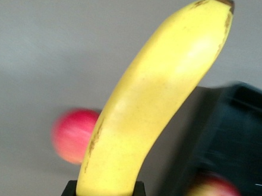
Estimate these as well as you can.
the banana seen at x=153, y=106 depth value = 119 millimeters
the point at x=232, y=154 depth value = 362 millimeters
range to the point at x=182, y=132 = 359 millimeters
